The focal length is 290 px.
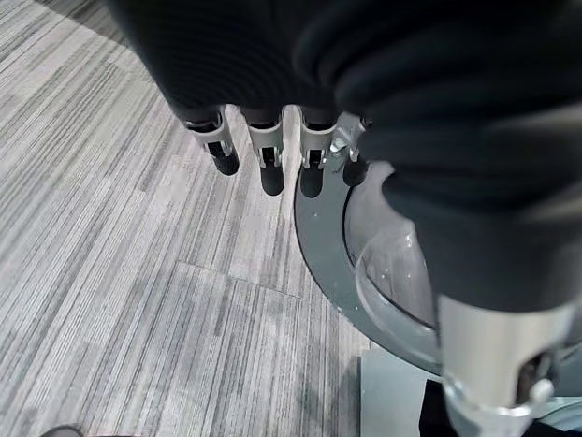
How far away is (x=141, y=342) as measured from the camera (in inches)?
18.11

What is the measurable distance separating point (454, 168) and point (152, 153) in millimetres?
692

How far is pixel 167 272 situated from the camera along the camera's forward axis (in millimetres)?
536

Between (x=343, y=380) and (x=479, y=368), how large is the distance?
2.033 ft

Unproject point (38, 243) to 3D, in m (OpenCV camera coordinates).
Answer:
(-0.388, 0.040, 0.459)

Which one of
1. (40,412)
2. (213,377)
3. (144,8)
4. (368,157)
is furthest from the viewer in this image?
(213,377)

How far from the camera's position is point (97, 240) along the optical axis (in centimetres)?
50.4

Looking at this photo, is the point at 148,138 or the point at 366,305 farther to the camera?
the point at 148,138

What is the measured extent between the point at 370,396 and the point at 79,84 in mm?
871

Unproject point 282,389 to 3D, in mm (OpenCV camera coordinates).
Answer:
(-17, 325, 540)

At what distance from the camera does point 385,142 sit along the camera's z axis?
65mm

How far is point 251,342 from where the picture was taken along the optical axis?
551 mm

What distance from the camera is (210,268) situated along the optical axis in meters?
0.583

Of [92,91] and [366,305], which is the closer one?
[366,305]

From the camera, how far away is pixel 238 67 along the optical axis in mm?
63

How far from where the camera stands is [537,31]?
0.042 m

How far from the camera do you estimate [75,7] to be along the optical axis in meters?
0.740

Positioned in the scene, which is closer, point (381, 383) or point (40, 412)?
point (40, 412)

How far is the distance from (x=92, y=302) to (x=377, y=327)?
1.424 ft

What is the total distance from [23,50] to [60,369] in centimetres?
62.4

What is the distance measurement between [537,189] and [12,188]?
2.130ft

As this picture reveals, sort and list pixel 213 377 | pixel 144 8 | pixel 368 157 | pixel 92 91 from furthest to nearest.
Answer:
pixel 92 91 > pixel 213 377 > pixel 368 157 > pixel 144 8

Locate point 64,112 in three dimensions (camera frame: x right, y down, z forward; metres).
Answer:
(-0.441, -0.205, 0.592)
